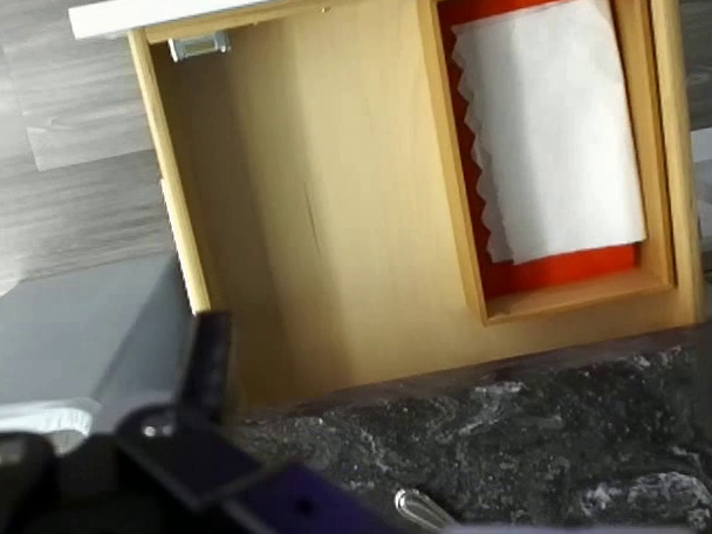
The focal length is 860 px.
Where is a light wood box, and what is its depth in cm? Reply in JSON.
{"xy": [301, 125], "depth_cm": 68.9}
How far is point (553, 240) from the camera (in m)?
0.700
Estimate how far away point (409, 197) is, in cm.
70.7
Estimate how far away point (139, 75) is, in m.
0.619
